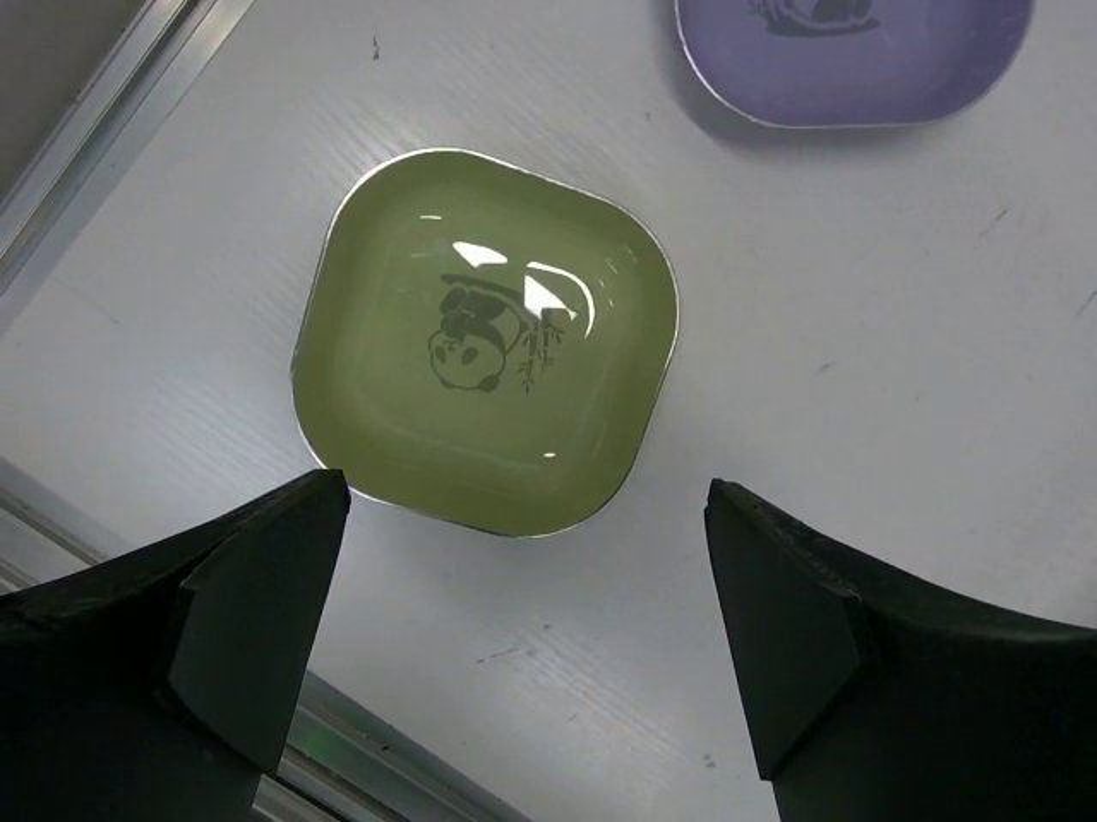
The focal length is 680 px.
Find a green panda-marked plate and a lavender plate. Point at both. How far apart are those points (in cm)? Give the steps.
Green panda-marked plate: at (489, 333), depth ≈ 29.9 cm
Lavender plate: at (797, 64), depth ≈ 29.0 cm
Offset across the image ≈ 17.8 cm
Depth offset = 29.9 − 29.0 = 0.9 cm
Straight-line distance = √(offset across the image² + depth offset²) = √(17.8² + 0.9²) = 17.8 cm
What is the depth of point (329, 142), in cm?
28.2
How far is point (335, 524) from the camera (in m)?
0.146
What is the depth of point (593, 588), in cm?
32.7
